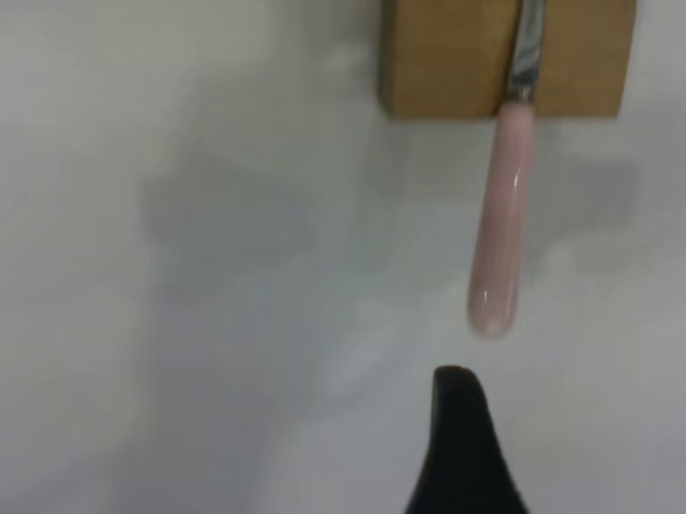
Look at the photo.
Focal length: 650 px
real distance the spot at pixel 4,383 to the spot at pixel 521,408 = 21 cm
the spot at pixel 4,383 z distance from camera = 26 cm
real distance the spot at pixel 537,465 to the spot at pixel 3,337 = 23 cm
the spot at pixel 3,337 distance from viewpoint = 25 cm
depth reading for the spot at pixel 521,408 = 28 cm
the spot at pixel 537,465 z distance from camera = 29 cm
